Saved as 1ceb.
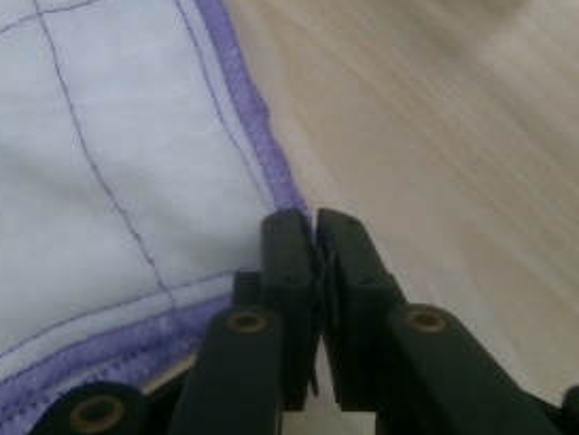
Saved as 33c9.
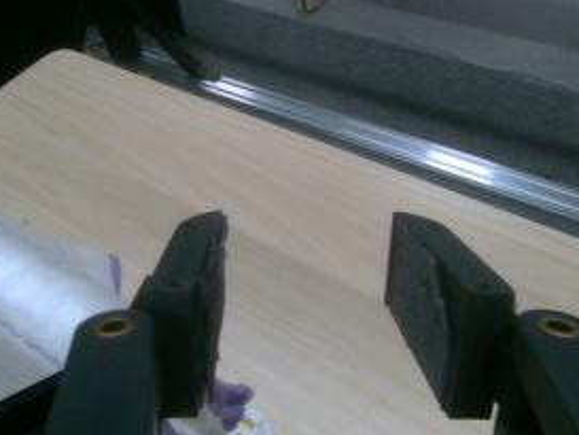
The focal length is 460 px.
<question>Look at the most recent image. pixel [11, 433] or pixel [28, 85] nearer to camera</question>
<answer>In the depth comparison of pixel [11, 433] and pixel [28, 85], the closer one is pixel [11, 433].</answer>
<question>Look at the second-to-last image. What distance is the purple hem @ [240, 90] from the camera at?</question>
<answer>The camera depth at the purple hem @ [240, 90] is 126 mm.</answer>
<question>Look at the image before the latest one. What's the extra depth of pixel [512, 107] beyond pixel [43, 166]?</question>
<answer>Along the optical axis, pixel [512, 107] is offset behind pixel [43, 166] by 22 mm.</answer>
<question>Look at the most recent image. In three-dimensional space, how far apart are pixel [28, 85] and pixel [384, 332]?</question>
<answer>As the crow flies, pixel [28, 85] to pixel [384, 332] is 473 mm.</answer>
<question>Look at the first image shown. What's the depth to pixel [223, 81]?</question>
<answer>Seen from the camera, pixel [223, 81] lies at a depth of 126 mm.</answer>
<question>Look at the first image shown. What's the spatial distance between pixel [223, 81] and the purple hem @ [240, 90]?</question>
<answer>The purple hem @ [240, 90] lies at a distance from pixel [223, 81] of about 5 mm.</answer>
